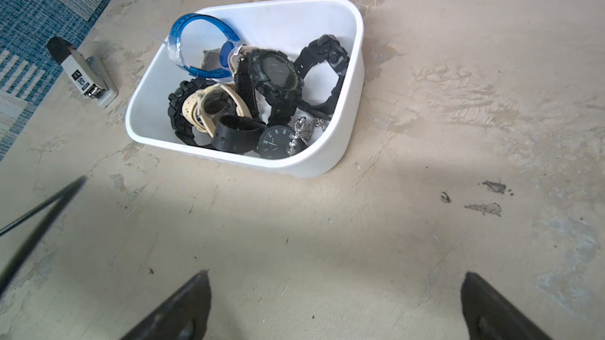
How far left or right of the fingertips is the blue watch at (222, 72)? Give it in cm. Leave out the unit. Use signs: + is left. 14.5
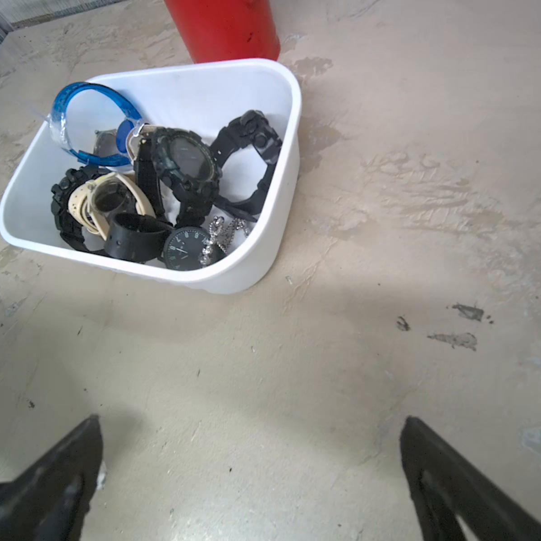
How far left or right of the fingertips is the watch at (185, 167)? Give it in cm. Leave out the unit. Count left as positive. 4.9
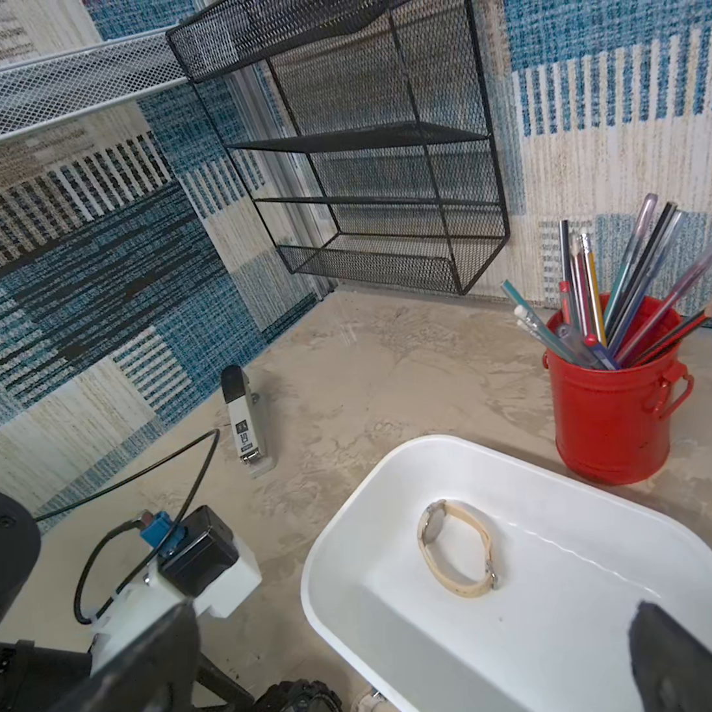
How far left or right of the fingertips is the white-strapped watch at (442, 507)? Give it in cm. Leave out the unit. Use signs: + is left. -2.1
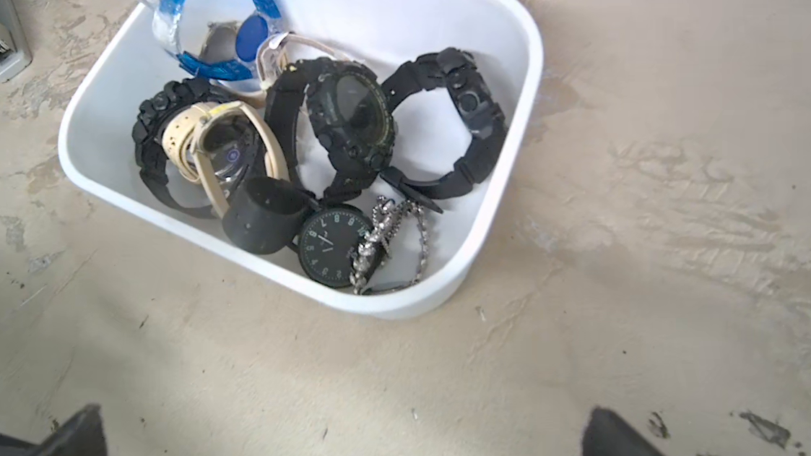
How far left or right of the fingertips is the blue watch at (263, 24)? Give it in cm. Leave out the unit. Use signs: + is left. 5.7
